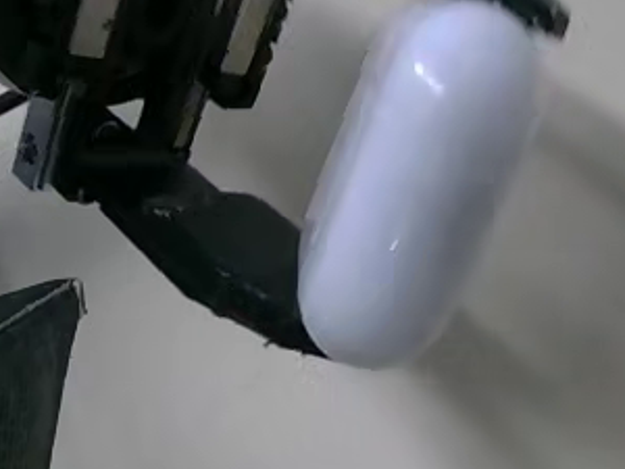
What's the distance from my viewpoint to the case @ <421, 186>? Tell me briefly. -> Roughly 9.5 centimetres.
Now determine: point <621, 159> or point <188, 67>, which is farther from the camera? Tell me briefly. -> Point <621, 159>, it's more distant.
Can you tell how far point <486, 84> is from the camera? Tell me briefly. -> Looks like 9.3 centimetres.
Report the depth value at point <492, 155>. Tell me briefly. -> Roughly 9.4 centimetres from the viewpoint.
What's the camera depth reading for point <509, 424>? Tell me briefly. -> About 19.0 centimetres.
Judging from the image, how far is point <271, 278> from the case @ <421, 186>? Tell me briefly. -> Just about 4.7 centimetres.
